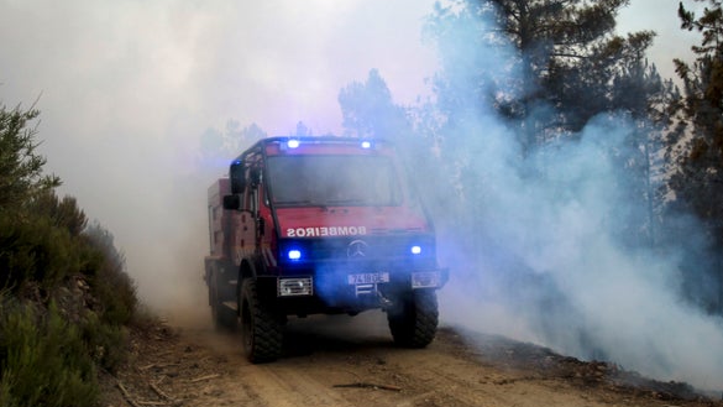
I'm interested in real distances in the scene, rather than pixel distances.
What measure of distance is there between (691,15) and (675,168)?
44.3ft

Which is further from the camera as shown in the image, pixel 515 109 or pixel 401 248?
pixel 515 109

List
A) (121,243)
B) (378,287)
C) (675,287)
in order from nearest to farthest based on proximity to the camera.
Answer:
(378,287) < (675,287) < (121,243)

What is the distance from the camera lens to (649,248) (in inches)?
504

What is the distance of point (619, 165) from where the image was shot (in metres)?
13.6

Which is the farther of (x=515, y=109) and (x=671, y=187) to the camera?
(x=671, y=187)

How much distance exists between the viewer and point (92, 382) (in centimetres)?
440

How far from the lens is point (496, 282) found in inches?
494

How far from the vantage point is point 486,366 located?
23.0 feet

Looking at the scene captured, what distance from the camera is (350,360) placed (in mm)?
7461

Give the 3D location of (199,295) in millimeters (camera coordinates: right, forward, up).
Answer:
(-4765, 17445, -2701)

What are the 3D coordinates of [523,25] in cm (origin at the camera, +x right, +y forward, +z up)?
(409, 1528, 448)

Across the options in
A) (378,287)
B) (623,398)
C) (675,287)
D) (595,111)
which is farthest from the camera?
(595,111)

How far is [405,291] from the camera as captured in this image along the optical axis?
736cm

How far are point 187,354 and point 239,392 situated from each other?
2.72 meters

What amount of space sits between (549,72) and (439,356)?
10.1 metres

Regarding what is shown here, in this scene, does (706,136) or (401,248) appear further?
(706,136)

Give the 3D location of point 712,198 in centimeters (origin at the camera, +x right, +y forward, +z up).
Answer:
(1358, 2306, 18)

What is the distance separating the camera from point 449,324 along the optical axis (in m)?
10.9

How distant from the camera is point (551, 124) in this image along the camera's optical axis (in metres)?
15.0

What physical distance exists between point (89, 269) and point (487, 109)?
30.9 ft

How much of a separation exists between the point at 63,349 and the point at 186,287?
1485 cm

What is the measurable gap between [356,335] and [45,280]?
4.93 meters
